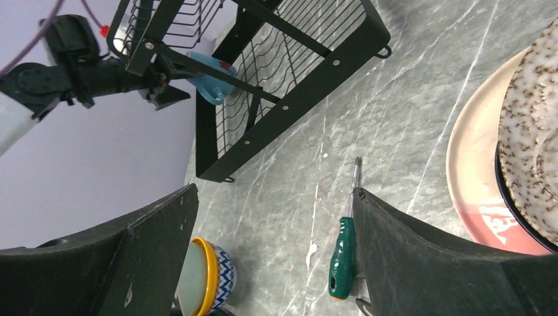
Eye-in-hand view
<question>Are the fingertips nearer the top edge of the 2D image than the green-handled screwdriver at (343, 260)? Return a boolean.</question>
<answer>true</answer>
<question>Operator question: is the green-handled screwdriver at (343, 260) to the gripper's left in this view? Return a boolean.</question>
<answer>false</answer>
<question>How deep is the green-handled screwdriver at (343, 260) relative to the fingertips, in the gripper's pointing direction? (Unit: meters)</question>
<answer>0.031 m</answer>
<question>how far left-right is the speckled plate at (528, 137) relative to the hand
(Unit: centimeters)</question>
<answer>right: 18.1 cm</answer>
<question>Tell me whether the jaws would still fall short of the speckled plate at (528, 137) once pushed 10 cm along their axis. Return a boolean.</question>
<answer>false</answer>
